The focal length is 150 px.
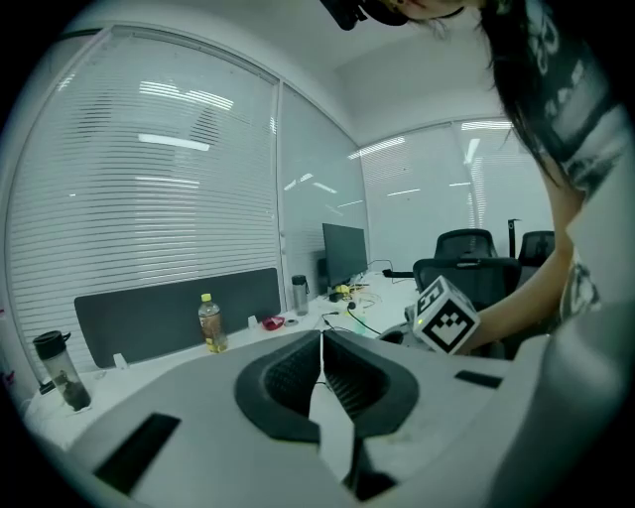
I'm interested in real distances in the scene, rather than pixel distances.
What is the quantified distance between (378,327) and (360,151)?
6.787 feet

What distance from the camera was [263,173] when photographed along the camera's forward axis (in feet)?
2.285

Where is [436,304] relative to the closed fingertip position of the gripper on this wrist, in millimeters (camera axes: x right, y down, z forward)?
(129, 5, 35)

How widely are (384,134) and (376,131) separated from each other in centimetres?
12.5

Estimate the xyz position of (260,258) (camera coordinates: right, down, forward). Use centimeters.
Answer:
(-28.1, 2.1, 68.2)

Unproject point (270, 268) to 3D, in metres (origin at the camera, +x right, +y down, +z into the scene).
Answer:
(-0.232, 0.068, 0.684)

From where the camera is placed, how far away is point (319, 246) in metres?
1.030

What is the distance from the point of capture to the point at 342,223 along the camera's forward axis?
1294 mm

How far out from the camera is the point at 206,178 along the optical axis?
1.594ft

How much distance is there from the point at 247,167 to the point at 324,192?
62.6 centimetres

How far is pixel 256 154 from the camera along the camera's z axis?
0.660 m

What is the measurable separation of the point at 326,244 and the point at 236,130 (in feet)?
2.548

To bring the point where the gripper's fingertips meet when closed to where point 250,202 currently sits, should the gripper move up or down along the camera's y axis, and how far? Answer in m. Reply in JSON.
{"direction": "up", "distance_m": 0.295}

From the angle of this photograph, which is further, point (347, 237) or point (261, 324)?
point (347, 237)

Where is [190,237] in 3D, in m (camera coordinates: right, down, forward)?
(-0.474, -0.061, 0.451)

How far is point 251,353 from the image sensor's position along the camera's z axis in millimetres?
65

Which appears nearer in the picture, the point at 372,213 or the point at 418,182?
the point at 418,182

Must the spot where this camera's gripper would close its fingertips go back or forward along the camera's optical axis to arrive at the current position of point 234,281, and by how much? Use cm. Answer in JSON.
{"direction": "forward", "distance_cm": 44.0}

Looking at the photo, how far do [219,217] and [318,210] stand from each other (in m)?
0.667

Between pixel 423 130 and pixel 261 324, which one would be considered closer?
pixel 261 324

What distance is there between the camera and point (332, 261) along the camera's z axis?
866 mm

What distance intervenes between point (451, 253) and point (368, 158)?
1620mm

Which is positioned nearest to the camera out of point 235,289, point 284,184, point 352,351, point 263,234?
point 352,351

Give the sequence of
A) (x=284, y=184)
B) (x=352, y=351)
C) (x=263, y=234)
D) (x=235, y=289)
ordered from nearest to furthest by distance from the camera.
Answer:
1. (x=352, y=351)
2. (x=235, y=289)
3. (x=263, y=234)
4. (x=284, y=184)

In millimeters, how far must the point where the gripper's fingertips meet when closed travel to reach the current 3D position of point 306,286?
639

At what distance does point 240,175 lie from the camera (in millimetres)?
602

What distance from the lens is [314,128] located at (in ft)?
3.406
